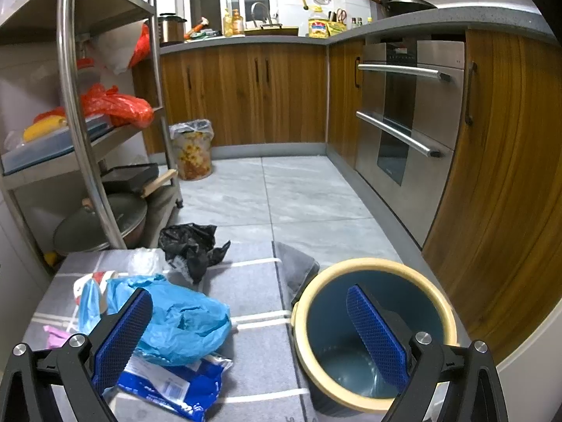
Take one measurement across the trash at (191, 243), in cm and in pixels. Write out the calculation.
Real size ≈ 9.3 cm
Edge pixels: (174, 225), (211, 265)
Apparent size = √((211 - 174)² + (265 - 225)²) = 54 px
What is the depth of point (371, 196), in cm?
93.7
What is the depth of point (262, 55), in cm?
116.9
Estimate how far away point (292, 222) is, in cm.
94.5
